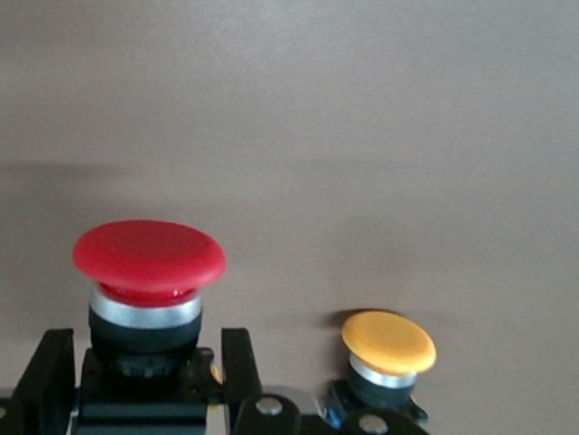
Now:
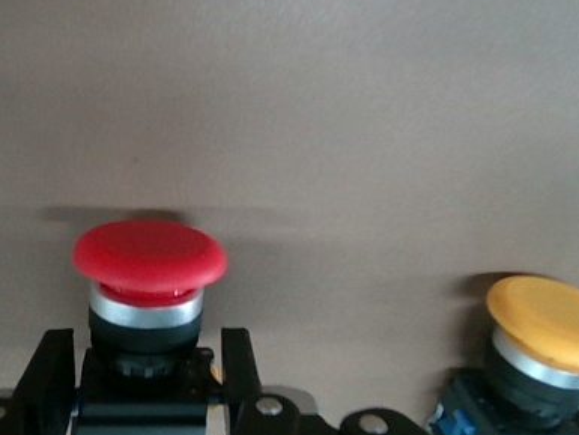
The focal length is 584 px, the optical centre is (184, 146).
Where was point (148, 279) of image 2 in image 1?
moved
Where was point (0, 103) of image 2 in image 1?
[7, 211]
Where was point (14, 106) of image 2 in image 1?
[16, 212]
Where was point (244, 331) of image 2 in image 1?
on the gripper
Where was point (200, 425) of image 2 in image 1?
moved
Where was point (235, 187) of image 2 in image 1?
hidden
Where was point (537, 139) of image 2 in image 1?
[367, 218]
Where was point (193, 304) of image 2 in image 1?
moved
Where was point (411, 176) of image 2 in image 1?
[283, 247]
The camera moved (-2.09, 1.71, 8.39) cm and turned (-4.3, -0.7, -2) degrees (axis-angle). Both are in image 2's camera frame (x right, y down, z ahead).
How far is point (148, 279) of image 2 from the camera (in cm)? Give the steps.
In image 1: it moved, so can't triangulate
Estimated depth: about 13.1 cm
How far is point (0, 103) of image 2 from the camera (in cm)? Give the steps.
In image 1: (7, 211)
Lens distortion: small
Without the rotation = (7, 211) rotated by (4.3, 0.7, 2) degrees = (14, 161)
Shift in y = 161 - 103 = 58 px
Pixels from centre = 161 - 146 = 15 px
Depth = (focal length * move down - pixels from centre * move ahead) / shift = (584 * 1.71 - 15 * 8.39) / 58 = (998.64 - 125.85) / 58 = 872.79 / 58 = 15.0 cm
